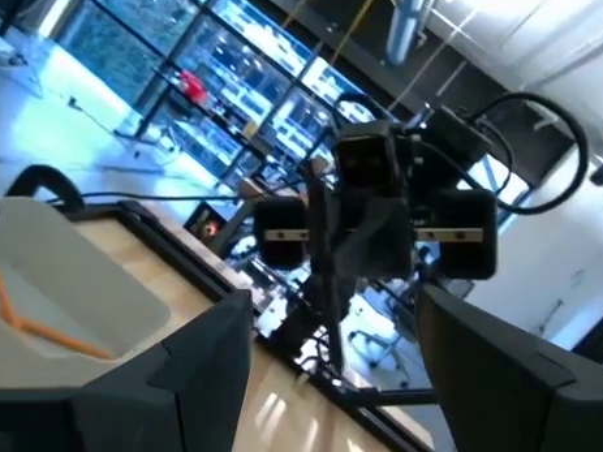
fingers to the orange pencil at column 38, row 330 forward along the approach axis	0.24 m
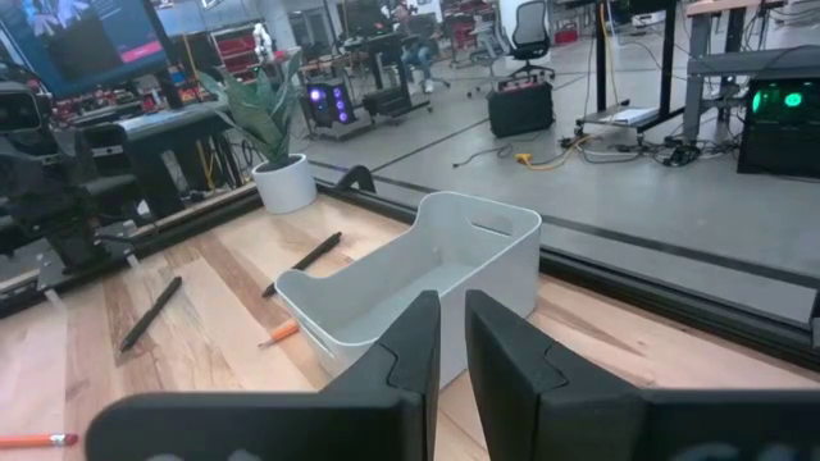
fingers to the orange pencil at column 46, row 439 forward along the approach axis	0.16 m
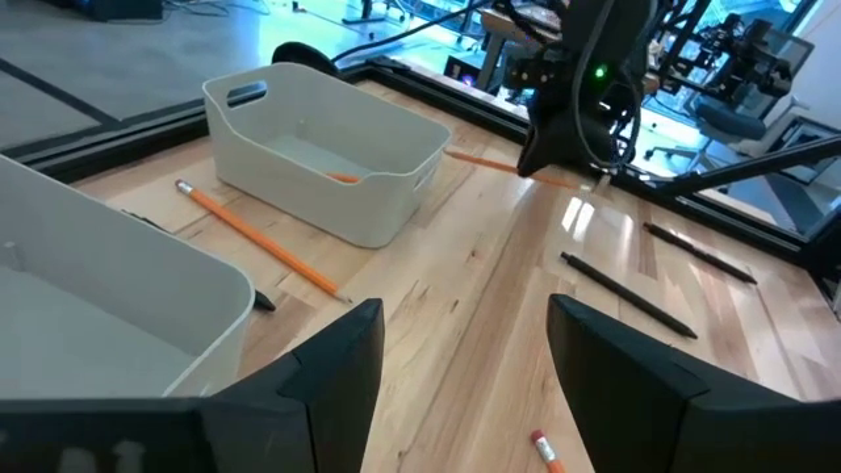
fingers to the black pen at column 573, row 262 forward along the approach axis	0.31 m
